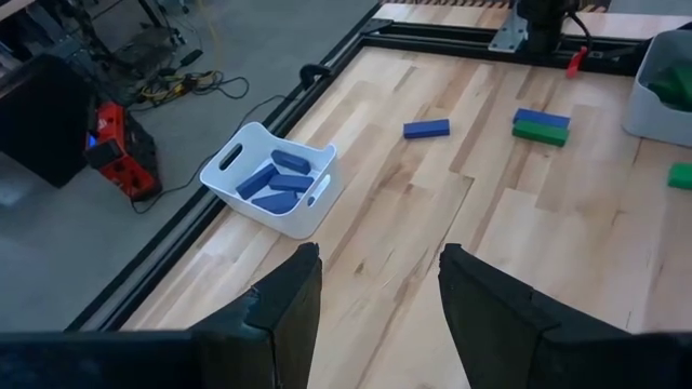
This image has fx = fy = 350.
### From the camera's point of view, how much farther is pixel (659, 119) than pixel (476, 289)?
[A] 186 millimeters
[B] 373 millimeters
[B]

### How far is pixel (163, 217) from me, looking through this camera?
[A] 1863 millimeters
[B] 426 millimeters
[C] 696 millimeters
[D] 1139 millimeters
[A]

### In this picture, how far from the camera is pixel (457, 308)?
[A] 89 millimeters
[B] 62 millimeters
[A]

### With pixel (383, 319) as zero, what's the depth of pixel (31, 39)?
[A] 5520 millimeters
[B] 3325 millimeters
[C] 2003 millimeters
[C]

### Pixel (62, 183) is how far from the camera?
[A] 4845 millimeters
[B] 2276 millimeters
[B]

